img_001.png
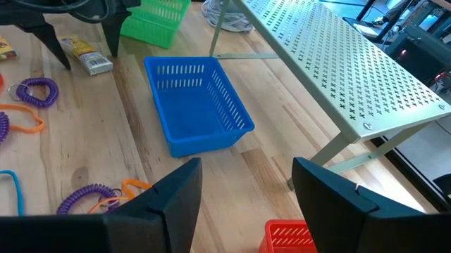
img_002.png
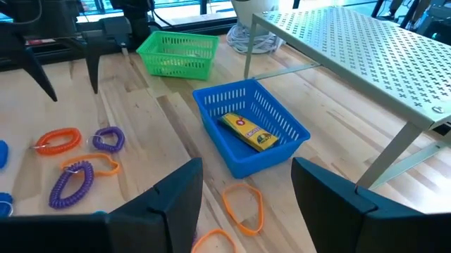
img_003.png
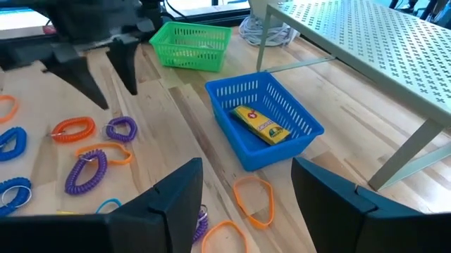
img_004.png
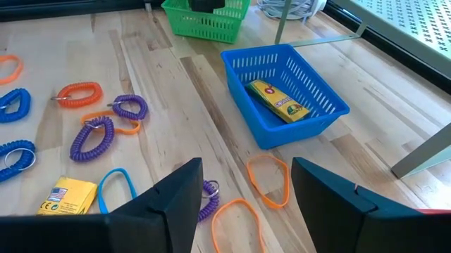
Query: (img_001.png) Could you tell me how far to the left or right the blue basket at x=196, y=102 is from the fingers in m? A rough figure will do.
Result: The arm's lateral step to align the jaws with the blue basket at x=196, y=102 is 0.07 m to the left.
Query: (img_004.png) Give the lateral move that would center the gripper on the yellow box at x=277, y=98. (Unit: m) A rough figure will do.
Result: Taken left-right from the claw, the yellow box at x=277, y=98 is located 0.06 m to the right.
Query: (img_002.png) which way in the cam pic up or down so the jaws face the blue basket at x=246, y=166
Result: Aiming the end effector at the blue basket at x=246, y=166 requires, in the camera image, a move down.
